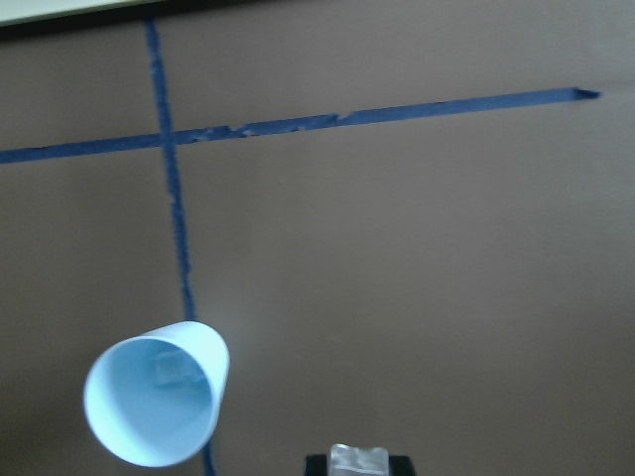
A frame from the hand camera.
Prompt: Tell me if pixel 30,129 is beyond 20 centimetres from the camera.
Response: yep

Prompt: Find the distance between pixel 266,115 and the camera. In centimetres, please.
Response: Estimated at 33.8 centimetres.

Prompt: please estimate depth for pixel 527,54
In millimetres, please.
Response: Roughly 334 millimetres from the viewpoint.

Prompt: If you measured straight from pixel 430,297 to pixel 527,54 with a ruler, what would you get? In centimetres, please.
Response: 19.1 centimetres

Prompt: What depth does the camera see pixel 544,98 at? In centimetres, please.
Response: It's 33.5 centimetres away.

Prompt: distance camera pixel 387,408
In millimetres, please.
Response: About 348 millimetres from the camera.

